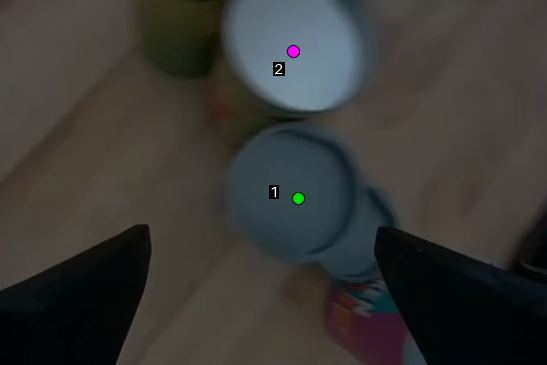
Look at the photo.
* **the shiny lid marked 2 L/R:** right
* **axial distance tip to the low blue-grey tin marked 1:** 2 inches
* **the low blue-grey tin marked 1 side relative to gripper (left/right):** right
